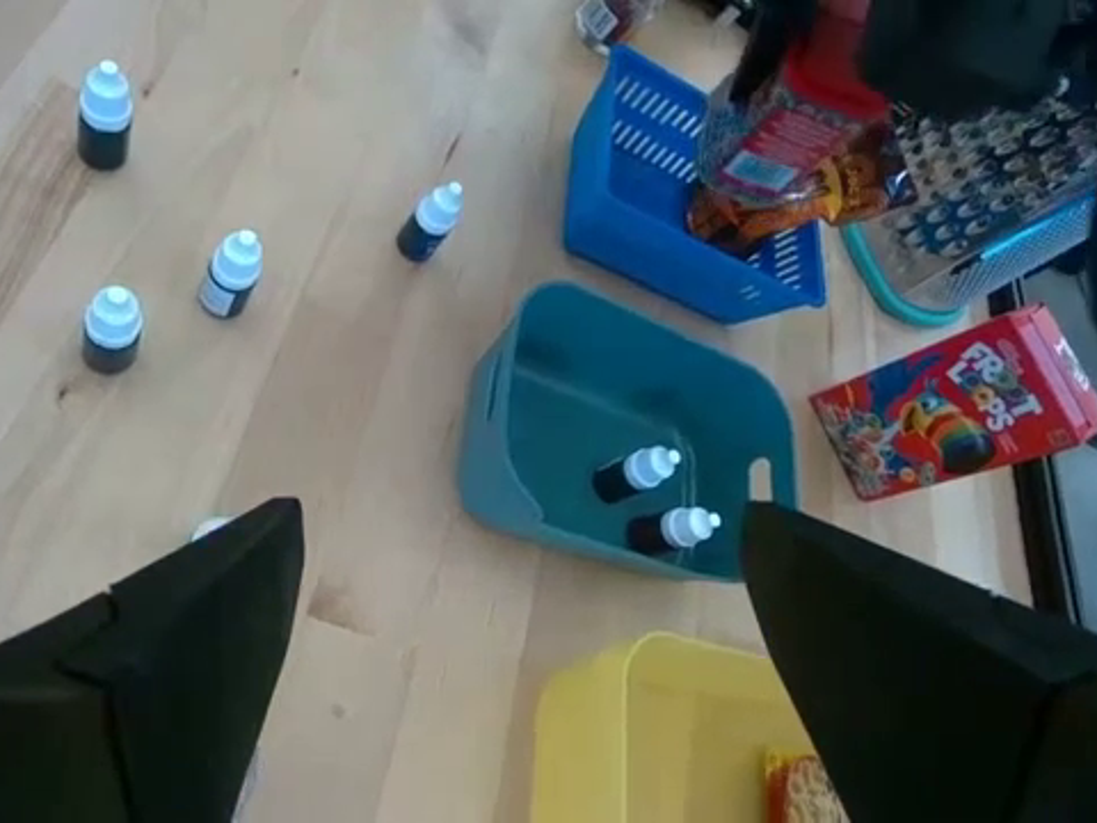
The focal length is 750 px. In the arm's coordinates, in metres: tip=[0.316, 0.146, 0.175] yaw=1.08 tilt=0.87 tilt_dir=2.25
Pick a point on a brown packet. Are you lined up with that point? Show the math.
Brown packet: at (858, 186)
Where the gripper would land if lowered vertically: (260, 654)
Error right in the picture ≈ 0.273 m
Error up in the picture ≈ 0.245 m
Picture right, in the arm's axes = (cos(yaw), sin(yaw)) = (cos(1.08), sin(1.08)) = (0.471, 0.882)
Picture up, in the arm's axes = (-sin(yaw), cos(yaw)) = (-0.882, 0.471)
Move = error right × picture right + error up × picture up = 0.273 × (0.471, 0.882) + 0.245 × (-0.882, 0.471) = (-0.088, 0.356) m
New position = tip + move = (0.316, 0.146) + (-0.088, 0.356) = (0.228, 0.502) m
Distance to move = √((-0.088)² + 0.356²) = 0.367 m
Lined up (within 0.02 m)? 0.367 ≥ 0.02, so no
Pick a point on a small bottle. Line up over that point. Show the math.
Small bottle: at (426, 229)
Where the gripper would land if lowered vertically: (260, 654)
Error right in the picture ≈ 0.049 m
Error up in the picture ≈ 0.186 m
Picture right, in the arm's axes = (cos(yaw), sin(yaw)) = (cos(1.08), sin(1.08)) = (0.471, 0.882)
Picture up, in the arm's axes = (-sin(yaw), cos(yaw)) = (-0.882, 0.471)
Move = error right × picture right + error up × picture up = 0.049 × (0.471, 0.882) + 0.186 × (-0.882, 0.471) = (-0.141, 0.131) m
New position = tip + move = (0.316, 0.146) + (-0.141, 0.131) = (0.175, 0.277) m
Distance to move = √((-0.141)² + 0.131²) = 0.192 m
Lined up before the move (within 0.02 m)? 0.192 ≥ 0.02, so no
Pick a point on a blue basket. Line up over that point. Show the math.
Blue basket: at (634, 149)
Where the gripper would land if lowered vertically: (260, 654)
Error right in the picture ≈ 0.191 m
Error up in the picture ≈ 0.305 m
Picture right, in the arm's axes = (cos(yaw), sin(yaw)) = (cos(1.08), sin(1.08)) = (0.471, 0.882)
Picture up, in the arm's axes = (-sin(yaw), cos(yaw)) = (-0.882, 0.471)
Move = error right × picture right + error up × picture up = 0.191 × (0.471, 0.882) + 0.305 × (-0.882, 0.471) = (-0.179, 0.312) m
New position = tip + move = (0.316, 0.146) + (-0.179, 0.312) = (0.137, 0.458) m
Distance to move = √((-0.179)² + 0.312²) = 0.360 m
Lined up before the move (within 0.02 m)? 0.360 ≥ 0.02, so no
